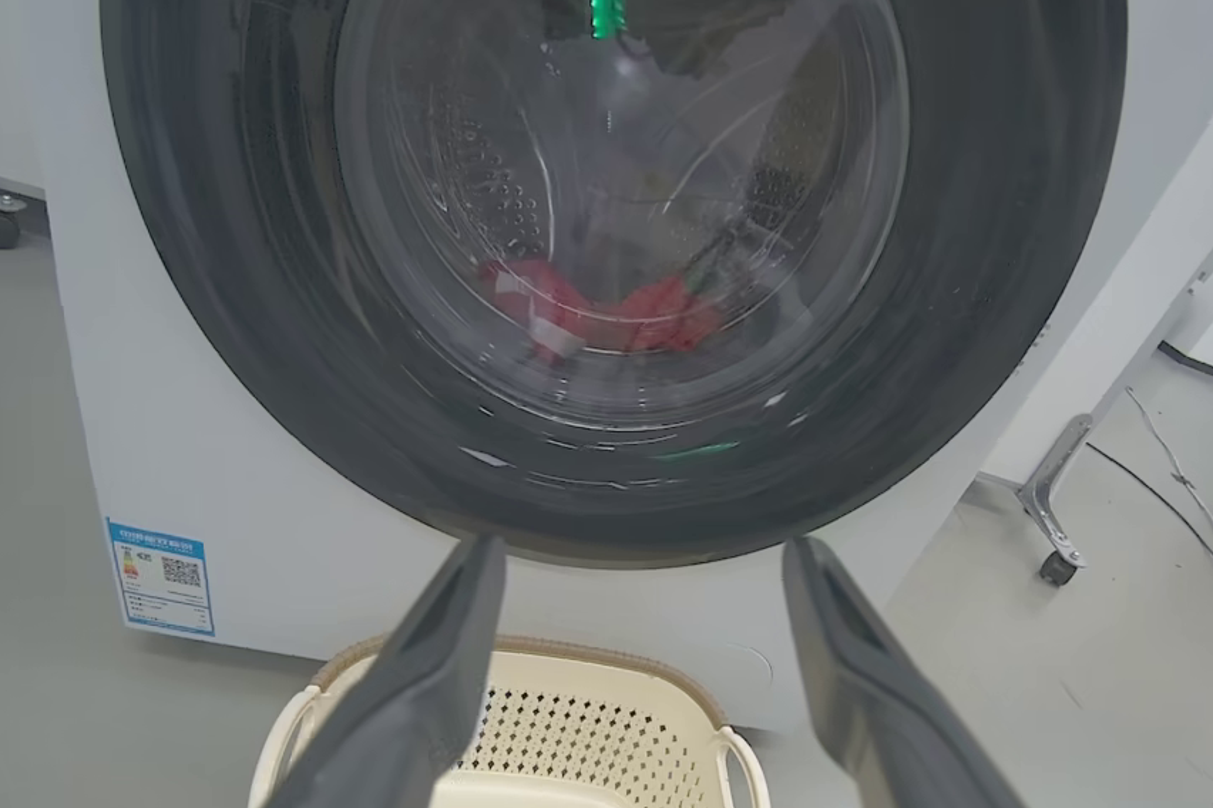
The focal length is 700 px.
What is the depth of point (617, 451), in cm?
41.9
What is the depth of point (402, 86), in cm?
35.3
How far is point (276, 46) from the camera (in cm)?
30.8
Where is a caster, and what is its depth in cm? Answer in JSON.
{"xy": [1058, 569], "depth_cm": 106.7}
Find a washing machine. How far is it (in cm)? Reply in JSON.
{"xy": [571, 231], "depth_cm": 42.8}
